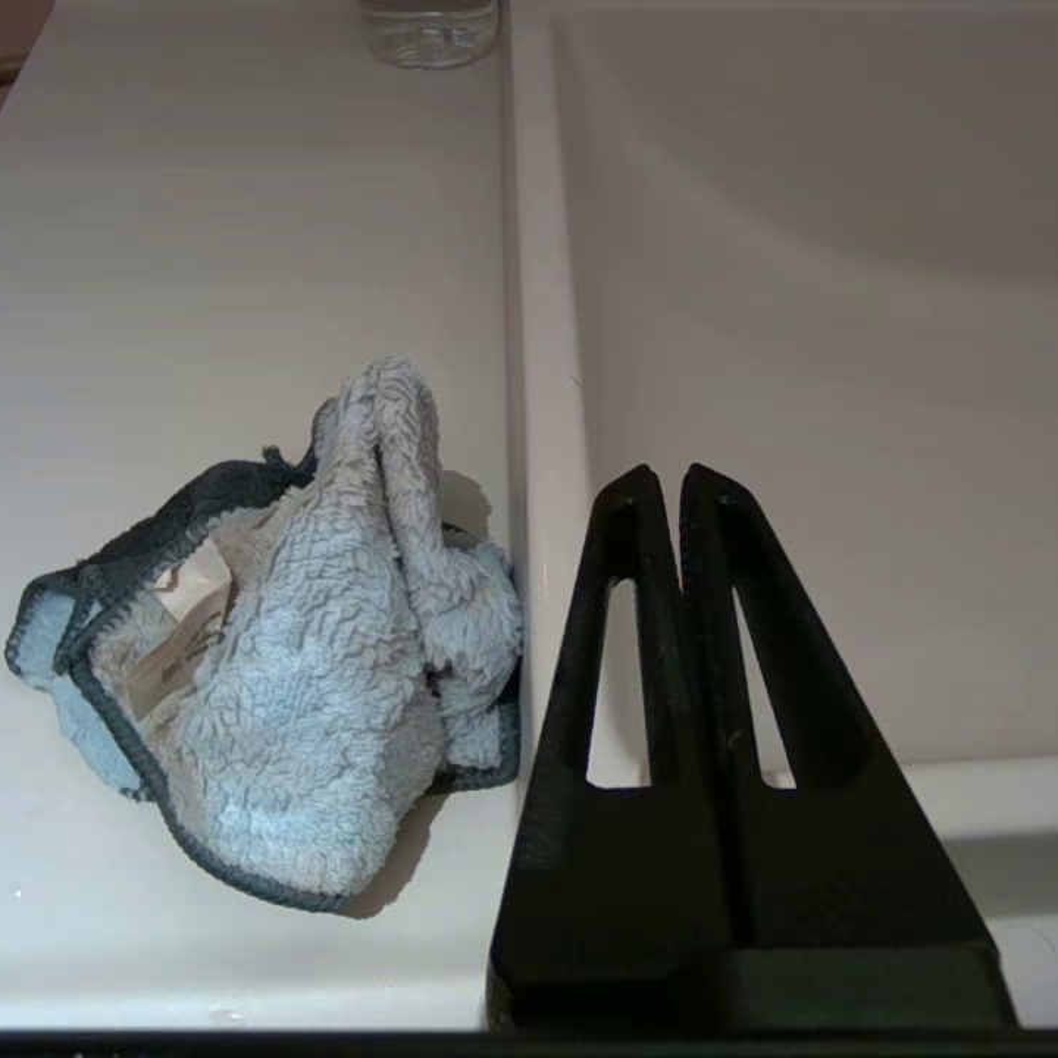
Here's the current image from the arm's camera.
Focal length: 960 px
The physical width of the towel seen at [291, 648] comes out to 116 mm.
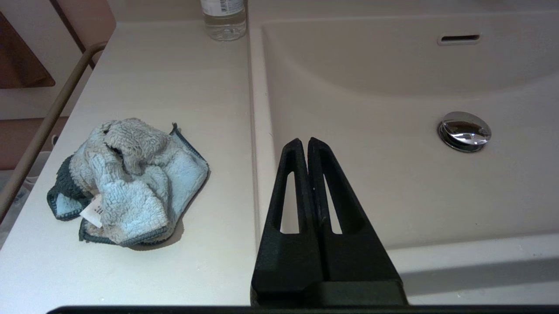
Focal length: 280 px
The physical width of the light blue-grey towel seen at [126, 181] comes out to 143 mm.
